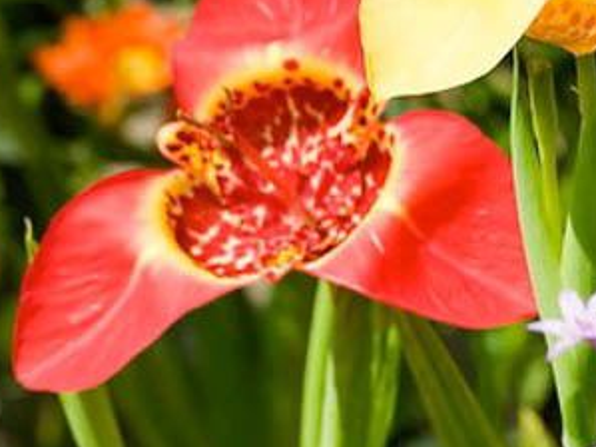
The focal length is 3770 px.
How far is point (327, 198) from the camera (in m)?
0.912
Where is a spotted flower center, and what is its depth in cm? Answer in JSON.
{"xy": [276, 172], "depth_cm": 91.9}
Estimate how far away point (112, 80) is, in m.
1.259
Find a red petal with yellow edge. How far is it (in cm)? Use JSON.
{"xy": [104, 286], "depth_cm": 86.8}
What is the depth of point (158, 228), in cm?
88.6
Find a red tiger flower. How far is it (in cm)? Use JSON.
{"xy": [274, 184], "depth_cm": 91.7}
